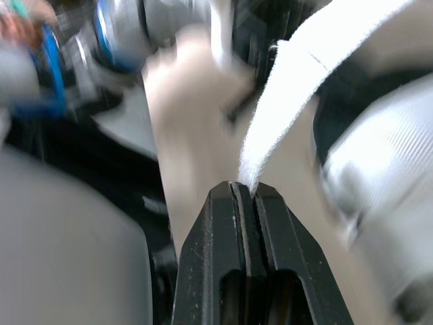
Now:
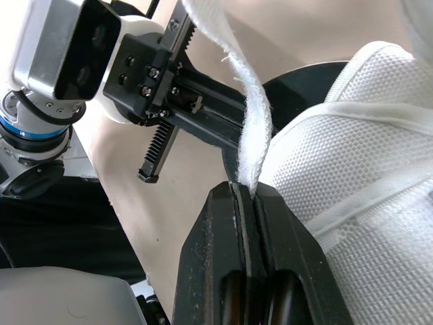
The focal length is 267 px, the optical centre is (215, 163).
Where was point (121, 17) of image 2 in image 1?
out of view
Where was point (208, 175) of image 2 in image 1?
[275, 150]
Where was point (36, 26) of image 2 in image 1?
out of view
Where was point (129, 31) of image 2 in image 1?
out of view
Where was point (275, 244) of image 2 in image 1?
on the gripper
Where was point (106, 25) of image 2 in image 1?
out of view
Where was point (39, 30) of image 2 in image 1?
out of view
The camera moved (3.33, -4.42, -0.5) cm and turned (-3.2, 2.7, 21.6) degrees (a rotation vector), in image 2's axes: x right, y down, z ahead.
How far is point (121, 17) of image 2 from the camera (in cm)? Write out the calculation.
Match in image 1: out of view, so can't triangulate
Depth by eye ≈ 14.0 cm
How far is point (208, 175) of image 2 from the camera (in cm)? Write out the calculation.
Match in image 1: (275, 150)
Lens distortion: small
With the camera's turn undone = (275, 150) rotated by (3.2, -2.7, -21.6) degrees = (251, 117)
Disparity in y = 117 - 175 = -58 px
Pixels from centre = 117 - 163 = -46 px
Depth = (focal length * move down - pixels from centre * move ahead) / disparity = (267 * (-4.42) - (-46) * (-0.5)) / (-58) = (-1180.14 - 23) / (-58) = -1203.14 / (-58) = 20.7 cm
